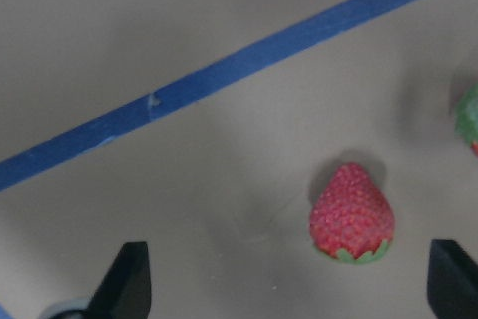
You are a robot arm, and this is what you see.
(1) Can I get the width of the strawberry at (351, 227)?
Solution: In reality, the strawberry at (351, 227) is 1.2 inches wide.
(2) What's the z-distance of the strawberry at (351, 227) from the camera?
Solution: The camera sees the strawberry at (351, 227) at a depth of 6.5 inches.
